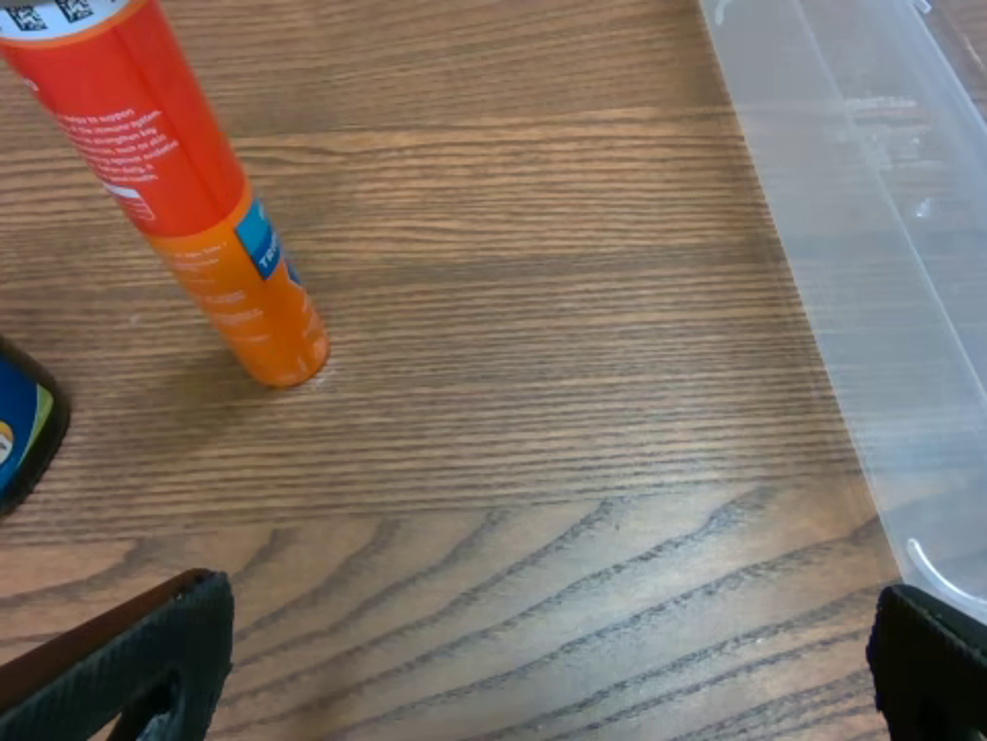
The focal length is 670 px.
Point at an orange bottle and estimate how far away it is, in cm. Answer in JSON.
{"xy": [91, 50], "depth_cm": 11.9}
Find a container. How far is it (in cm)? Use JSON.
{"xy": [983, 178], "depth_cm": 26.0}
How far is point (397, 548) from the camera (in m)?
0.19
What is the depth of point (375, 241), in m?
0.24
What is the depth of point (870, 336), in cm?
22.4
